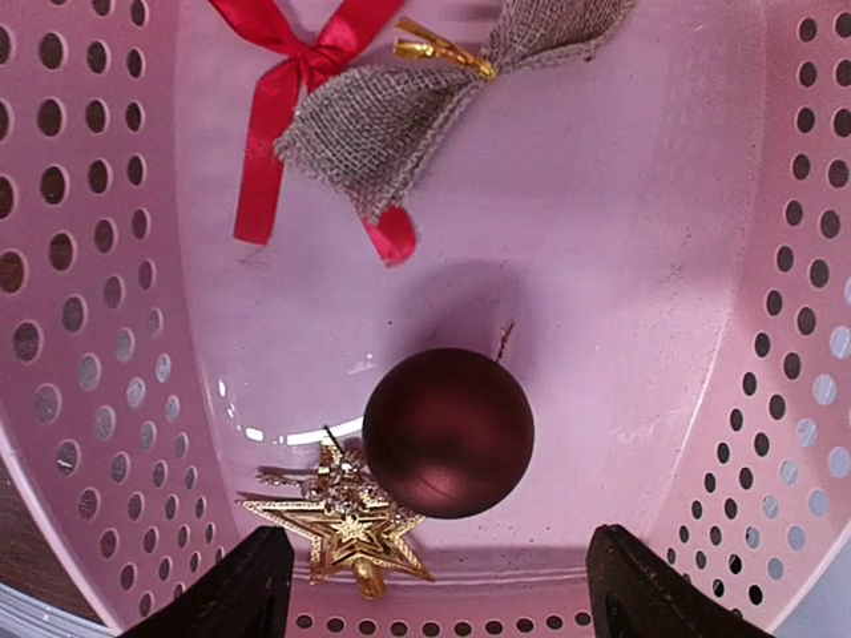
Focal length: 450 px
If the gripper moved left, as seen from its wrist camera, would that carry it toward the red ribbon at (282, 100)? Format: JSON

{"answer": "yes"}

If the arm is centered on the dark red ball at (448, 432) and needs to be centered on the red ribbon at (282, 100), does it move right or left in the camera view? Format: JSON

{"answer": "left"}

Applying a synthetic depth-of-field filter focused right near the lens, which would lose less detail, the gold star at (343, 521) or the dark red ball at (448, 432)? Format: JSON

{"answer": "the dark red ball"}

